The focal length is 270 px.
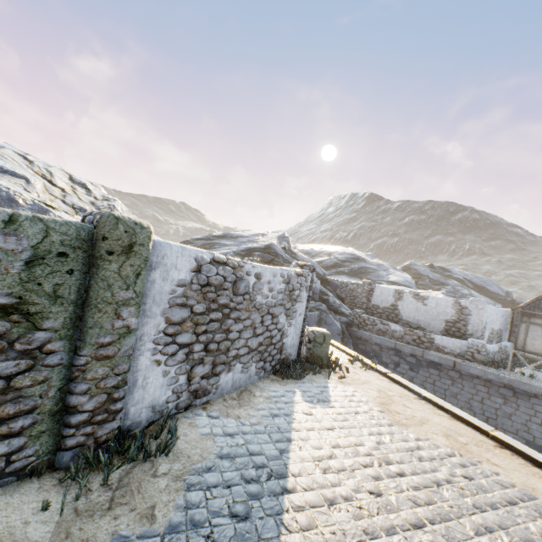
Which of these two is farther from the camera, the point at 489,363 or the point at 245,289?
the point at 489,363

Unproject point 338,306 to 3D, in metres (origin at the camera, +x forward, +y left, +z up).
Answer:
(18.19, -4.52, -2.36)

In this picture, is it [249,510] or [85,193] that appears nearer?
[249,510]

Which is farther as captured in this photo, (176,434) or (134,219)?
(176,434)

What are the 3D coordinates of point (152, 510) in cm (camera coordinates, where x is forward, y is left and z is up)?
(303, 132, -267)

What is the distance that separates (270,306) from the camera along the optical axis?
22.6ft

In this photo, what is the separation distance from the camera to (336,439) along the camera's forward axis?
196 inches

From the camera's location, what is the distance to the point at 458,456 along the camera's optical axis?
5164 millimetres

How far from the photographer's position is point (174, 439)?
423 cm

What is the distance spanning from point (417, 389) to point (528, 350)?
45.3 ft

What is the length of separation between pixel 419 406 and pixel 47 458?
7791 mm

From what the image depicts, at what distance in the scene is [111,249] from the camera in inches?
134

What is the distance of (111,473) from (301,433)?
9.99 feet

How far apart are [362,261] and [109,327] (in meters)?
30.2

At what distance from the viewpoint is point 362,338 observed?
17062mm

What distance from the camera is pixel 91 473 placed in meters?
3.35

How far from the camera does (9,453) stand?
2992mm

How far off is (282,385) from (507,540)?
174 inches

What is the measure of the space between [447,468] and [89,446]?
18.7 feet

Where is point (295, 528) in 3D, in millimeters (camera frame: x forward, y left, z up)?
(3107, -277, -2957)

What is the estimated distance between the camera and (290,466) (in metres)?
4.09

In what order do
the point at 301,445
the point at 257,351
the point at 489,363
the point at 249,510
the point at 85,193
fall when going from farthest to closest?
1. the point at 489,363
2. the point at 85,193
3. the point at 257,351
4. the point at 301,445
5. the point at 249,510

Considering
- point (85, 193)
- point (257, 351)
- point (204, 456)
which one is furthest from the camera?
point (85, 193)
